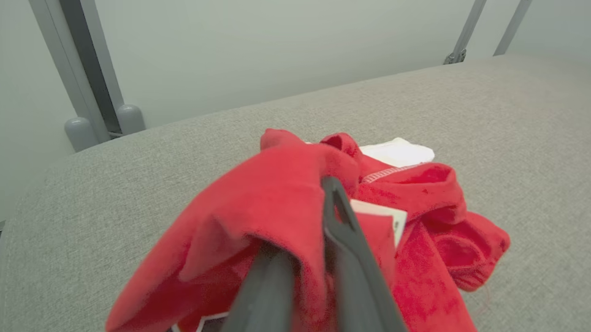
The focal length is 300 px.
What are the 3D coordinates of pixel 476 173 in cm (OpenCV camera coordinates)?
(17.8, 0.7, 28.3)

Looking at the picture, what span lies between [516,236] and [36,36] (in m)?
0.61

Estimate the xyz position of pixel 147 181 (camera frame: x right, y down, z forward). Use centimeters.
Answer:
(-12.4, 1.3, 26.0)

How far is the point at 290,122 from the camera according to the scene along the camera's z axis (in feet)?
1.12

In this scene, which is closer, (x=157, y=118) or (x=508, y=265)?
(x=508, y=265)

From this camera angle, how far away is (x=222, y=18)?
1.771 ft

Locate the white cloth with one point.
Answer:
(398, 150)

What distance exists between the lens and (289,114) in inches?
14.15

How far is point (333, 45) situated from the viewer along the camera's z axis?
0.71m

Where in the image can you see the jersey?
[270,195]

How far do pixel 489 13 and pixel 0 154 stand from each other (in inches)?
49.58

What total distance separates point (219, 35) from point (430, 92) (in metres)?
0.38

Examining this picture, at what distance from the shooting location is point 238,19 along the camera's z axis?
558 millimetres

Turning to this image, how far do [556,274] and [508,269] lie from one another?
4.0 centimetres

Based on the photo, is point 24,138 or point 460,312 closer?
point 460,312

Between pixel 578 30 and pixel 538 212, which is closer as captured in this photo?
pixel 538 212

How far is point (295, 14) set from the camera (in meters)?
0.61

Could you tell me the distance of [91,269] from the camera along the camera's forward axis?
0.20 metres

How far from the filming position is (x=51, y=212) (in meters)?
0.24
